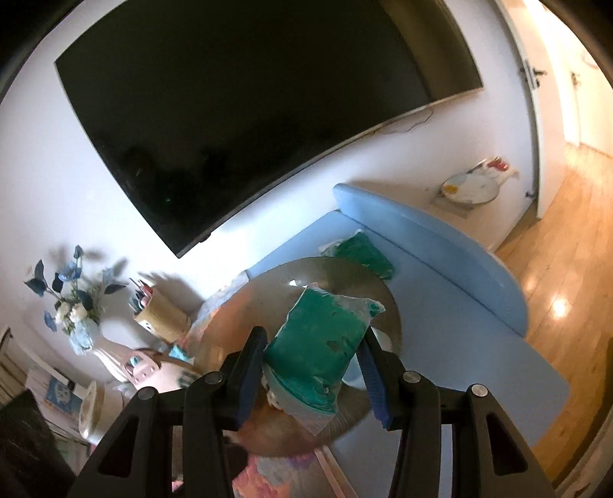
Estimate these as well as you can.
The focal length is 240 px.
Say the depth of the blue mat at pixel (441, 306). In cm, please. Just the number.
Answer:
26.8
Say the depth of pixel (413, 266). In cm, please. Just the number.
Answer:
33.5
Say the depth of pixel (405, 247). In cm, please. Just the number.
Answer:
35.6
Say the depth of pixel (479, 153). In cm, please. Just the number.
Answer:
65.1
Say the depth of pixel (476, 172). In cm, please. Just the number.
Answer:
65.5
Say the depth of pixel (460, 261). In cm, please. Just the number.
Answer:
24.0
